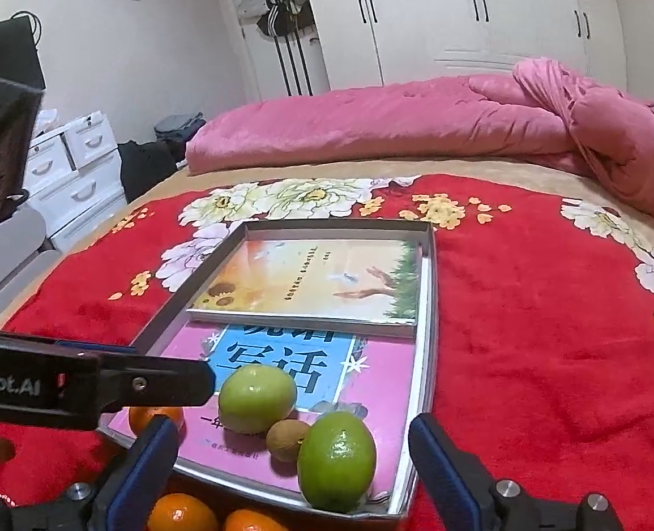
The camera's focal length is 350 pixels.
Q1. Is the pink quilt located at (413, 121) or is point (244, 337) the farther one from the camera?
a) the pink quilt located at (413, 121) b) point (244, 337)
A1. a

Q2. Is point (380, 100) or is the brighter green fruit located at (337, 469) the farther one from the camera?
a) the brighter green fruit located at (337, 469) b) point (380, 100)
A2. b

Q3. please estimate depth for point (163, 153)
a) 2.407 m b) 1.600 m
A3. b

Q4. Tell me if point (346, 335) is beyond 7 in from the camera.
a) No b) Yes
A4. b

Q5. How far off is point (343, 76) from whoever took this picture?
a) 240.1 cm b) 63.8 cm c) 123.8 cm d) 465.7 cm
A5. a

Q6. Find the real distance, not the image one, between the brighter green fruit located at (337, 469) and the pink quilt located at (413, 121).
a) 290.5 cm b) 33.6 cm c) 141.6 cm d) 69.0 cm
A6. d

